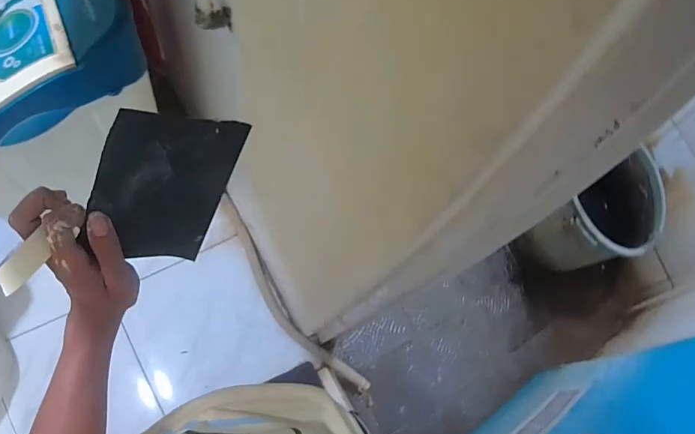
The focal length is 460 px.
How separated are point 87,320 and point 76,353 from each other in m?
0.038

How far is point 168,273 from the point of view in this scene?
1.260 metres

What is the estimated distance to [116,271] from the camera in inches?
12.68

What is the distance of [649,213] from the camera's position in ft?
4.602

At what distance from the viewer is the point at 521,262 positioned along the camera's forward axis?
5.571ft

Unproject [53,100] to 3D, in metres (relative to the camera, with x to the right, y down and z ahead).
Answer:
(-0.467, -0.187, 0.617)

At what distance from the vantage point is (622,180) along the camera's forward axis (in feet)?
5.021

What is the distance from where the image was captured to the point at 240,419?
0.458 m

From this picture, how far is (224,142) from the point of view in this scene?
0.360 meters

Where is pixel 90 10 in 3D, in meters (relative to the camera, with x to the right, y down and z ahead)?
(-0.401, -0.335, 0.604)

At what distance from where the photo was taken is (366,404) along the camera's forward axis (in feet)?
4.584

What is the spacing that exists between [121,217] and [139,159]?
5.1cm

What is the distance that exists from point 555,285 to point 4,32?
1878 millimetres

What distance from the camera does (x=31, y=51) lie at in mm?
586

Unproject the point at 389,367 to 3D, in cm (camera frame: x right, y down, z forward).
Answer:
(15.2, 48.8, 145.6)
